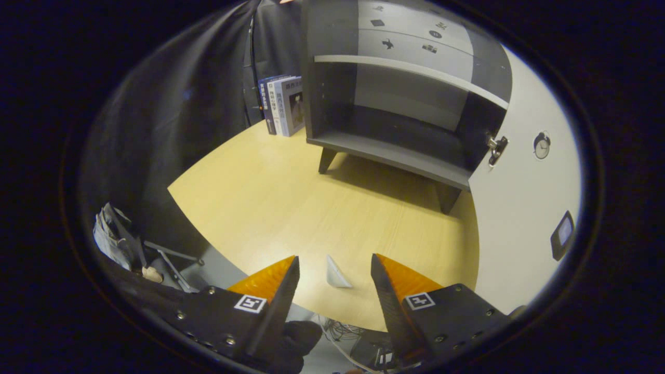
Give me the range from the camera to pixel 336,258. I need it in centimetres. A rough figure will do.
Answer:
28 centimetres
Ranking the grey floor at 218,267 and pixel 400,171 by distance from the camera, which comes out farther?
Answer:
the grey floor at 218,267
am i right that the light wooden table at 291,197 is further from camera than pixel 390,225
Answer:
yes
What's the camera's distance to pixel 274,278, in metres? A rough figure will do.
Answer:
0.10 metres
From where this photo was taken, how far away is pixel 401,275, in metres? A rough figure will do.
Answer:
0.10 metres
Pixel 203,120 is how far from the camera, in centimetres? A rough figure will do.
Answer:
59 centimetres
